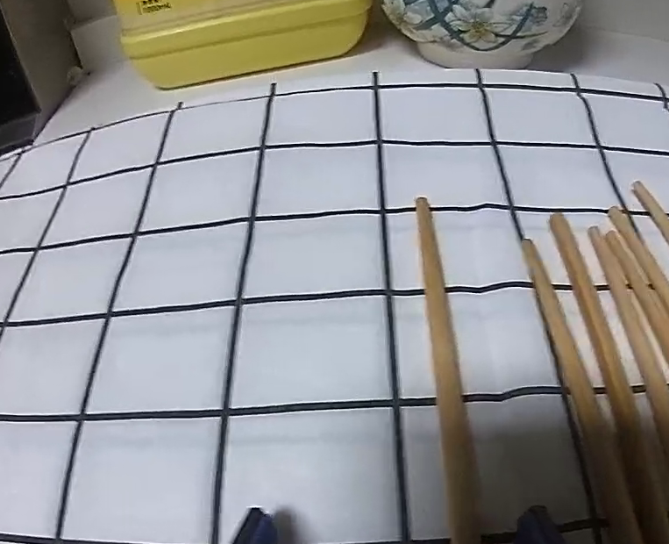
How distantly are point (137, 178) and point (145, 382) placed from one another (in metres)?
0.103

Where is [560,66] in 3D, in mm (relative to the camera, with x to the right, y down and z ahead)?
(128, -129, 285)

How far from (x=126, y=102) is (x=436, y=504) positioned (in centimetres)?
28.5

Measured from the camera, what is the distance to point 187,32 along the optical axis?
0.263 m

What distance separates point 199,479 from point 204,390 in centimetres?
2.8

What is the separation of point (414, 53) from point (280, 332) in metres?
0.210

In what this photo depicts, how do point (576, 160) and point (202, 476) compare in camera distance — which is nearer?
point (202, 476)

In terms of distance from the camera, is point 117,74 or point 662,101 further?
point 117,74

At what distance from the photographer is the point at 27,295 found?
0.605ft

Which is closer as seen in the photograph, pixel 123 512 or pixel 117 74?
pixel 123 512

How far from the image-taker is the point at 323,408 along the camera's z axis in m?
0.141

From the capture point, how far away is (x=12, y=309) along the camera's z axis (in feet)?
0.594

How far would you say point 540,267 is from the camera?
166 millimetres

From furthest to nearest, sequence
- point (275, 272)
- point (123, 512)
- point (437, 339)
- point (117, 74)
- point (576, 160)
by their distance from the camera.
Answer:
point (117, 74), point (576, 160), point (275, 272), point (437, 339), point (123, 512)

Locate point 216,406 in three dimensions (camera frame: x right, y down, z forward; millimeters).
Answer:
(-34, 37, 145)

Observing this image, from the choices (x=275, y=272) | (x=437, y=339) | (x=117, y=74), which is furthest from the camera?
(x=117, y=74)

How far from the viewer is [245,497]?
126 millimetres

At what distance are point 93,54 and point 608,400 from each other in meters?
0.381

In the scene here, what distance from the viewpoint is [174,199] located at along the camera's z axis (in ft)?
0.685

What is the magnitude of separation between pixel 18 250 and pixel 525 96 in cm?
23.1

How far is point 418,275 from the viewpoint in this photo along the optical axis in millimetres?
170

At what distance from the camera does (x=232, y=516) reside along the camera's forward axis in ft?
0.401

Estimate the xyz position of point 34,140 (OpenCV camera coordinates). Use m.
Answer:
(-0.186, -0.090, 0.292)
